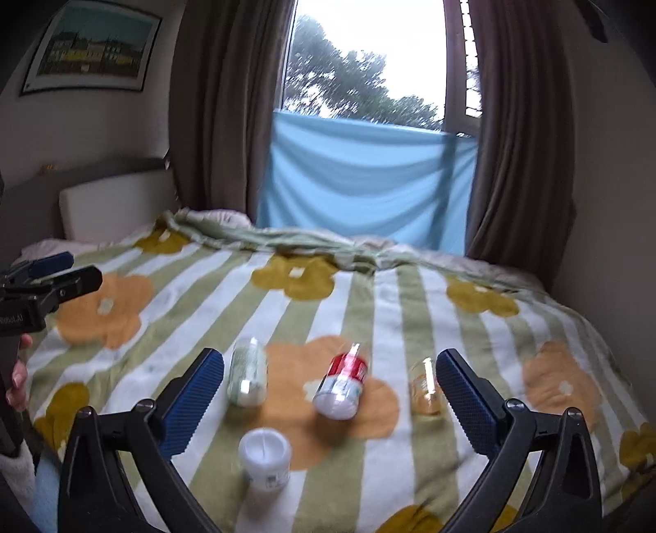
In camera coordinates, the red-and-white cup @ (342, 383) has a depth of 0.338 metres.
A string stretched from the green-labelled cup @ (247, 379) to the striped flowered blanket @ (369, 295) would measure 0.430 metres.
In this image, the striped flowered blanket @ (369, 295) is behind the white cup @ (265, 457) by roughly 0.463 metres.
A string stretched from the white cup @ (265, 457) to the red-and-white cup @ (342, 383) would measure 0.157 metres.
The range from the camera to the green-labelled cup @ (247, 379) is 0.327 metres.
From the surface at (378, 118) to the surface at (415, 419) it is 1.281 metres.
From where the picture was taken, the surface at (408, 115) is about 1.044 metres away.
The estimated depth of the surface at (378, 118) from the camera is 1.075 metres.
